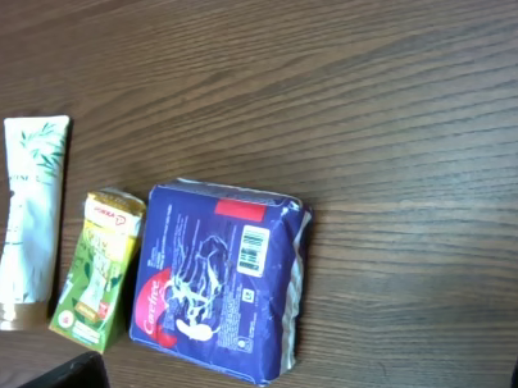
Working right-to-left across the frame, which of the tube and the purple pack gets handled last, the purple pack or the tube? Answer: the tube
If this photo were rotated 90 degrees counterclockwise, would the tube end up above or below the purple pack? Answer: below
To drag a selection box from the center of the purple pack to the center of the tube in top-origin pixel coordinates, would the y displacement be negative or positive? Answer: negative
If the picture were flipped upside down, would the tube be below the purple pack? Answer: yes
